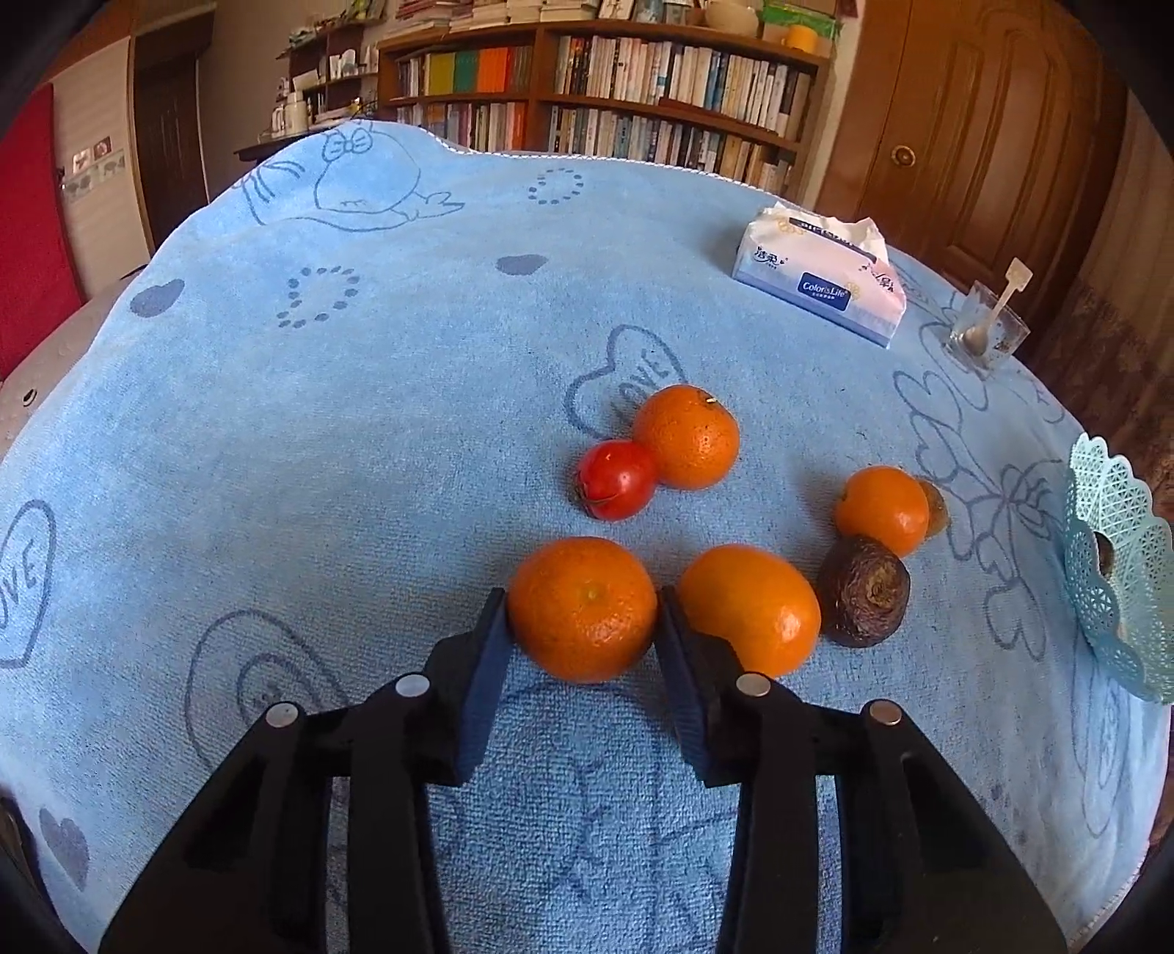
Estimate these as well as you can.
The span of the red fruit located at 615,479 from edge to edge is 1.1 inches.
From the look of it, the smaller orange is 5.5 inches from the camera.
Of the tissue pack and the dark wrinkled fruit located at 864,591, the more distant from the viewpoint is the tissue pack.
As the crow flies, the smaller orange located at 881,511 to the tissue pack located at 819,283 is 7.6 inches.
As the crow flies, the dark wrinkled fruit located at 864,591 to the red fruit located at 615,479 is 3.6 inches.
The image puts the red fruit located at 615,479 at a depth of 5.6 inches.
